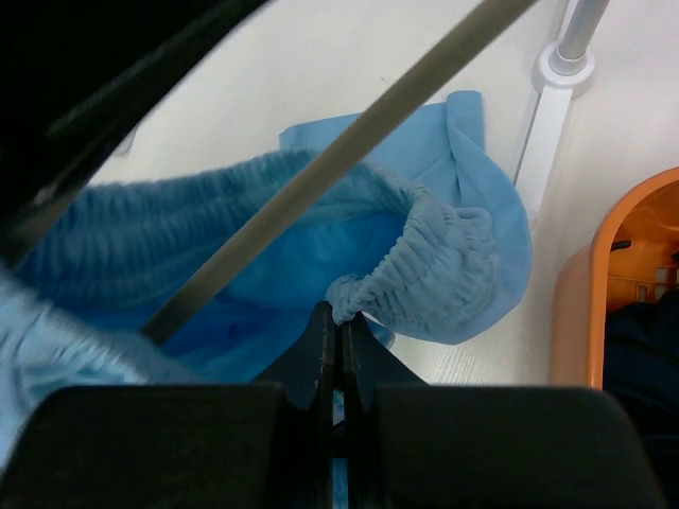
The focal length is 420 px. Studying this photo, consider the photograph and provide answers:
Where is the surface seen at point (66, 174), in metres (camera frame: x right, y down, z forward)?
(-0.049, -0.015, 0.073)

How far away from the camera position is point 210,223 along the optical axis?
0.580 ft

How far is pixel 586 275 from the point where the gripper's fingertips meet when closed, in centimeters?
21.7

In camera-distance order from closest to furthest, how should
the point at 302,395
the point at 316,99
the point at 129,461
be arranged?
1. the point at 129,461
2. the point at 302,395
3. the point at 316,99

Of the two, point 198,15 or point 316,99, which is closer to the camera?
point 198,15

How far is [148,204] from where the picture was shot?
0.167 meters

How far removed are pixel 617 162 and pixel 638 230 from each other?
4.01 inches

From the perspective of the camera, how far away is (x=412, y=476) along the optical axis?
0.030m

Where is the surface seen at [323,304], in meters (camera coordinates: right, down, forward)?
(-0.007, 0.015, 0.139)

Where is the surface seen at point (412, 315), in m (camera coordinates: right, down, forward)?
(0.023, 0.019, 0.138)

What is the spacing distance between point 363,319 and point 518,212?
0.322 m

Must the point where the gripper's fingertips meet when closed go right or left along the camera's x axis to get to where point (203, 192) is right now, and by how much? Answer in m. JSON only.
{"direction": "left", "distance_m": 0.057}

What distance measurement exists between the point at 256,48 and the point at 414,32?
0.202 m

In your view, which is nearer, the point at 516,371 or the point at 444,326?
the point at 444,326

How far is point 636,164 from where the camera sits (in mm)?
422

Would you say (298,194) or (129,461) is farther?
(298,194)

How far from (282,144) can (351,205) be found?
0.361 metres

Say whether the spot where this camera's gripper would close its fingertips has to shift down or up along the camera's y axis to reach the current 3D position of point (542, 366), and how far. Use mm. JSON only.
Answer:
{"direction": "down", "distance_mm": 86}

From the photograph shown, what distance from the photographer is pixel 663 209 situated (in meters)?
0.313

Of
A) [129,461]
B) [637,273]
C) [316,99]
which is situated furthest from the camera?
[316,99]

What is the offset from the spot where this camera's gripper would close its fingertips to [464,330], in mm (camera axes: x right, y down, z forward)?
(46, 7, 4)

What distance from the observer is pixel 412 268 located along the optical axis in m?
0.134

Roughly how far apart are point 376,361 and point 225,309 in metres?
0.110

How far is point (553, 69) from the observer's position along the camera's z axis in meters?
0.427

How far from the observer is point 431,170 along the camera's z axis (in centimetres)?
44.3

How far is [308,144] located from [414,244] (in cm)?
38.7

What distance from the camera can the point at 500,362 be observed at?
0.413 m
